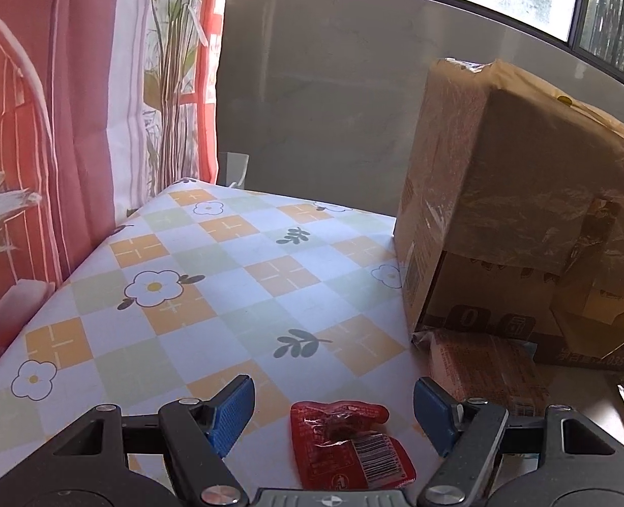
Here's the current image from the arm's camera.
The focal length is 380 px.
What's the camera's distance to the bench at x=219, y=275 in cm?
35.6cm

What's the distance to the small red foil snack packet at x=349, y=445 from the camera position in cm?
20.3cm

Which one is less deep in the scene, the surface at x=571, y=102 or the surface at x=329, y=97?
the surface at x=571, y=102

For this photo, is the surface at x=71, y=268 or the surface at x=318, y=362 closer to the camera?
the surface at x=318, y=362

